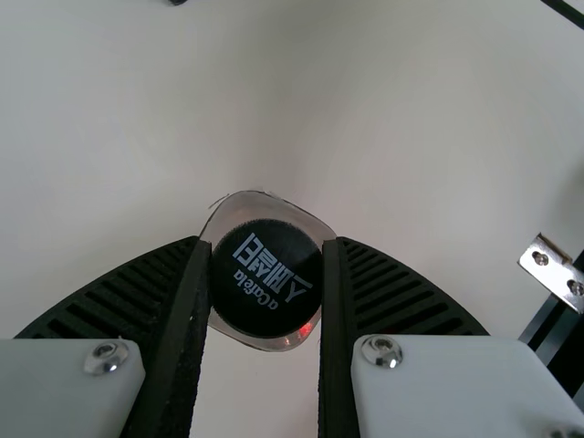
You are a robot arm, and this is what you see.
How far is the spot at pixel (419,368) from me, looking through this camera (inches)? 2.5 in.
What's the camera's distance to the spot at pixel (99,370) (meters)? 0.064 m.
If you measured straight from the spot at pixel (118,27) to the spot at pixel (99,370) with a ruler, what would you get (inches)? 15.7 in.
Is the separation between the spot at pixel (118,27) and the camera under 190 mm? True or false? False.
